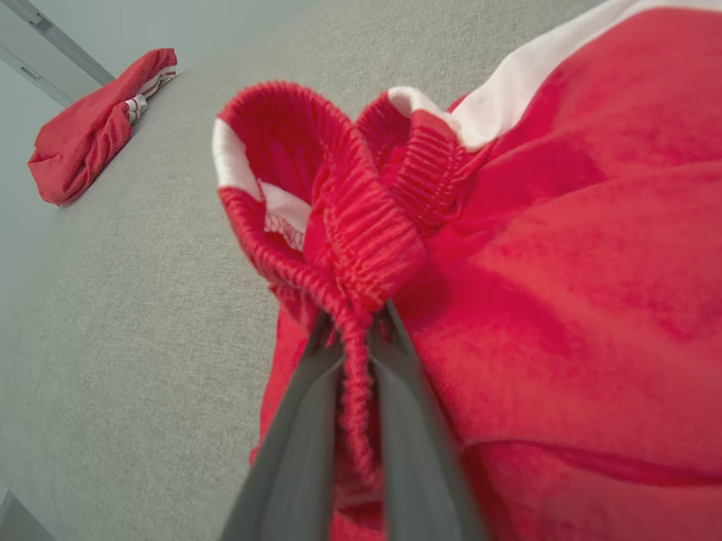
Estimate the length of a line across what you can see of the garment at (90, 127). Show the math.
Physical size ≈ 22.1 cm
Edge pixels: (38, 189), (156, 49)
Size in the image = √((156 − 38)² + (189 − 49)²) = 183 px
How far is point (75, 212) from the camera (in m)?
0.39
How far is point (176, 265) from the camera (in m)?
0.23
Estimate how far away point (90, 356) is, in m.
0.25
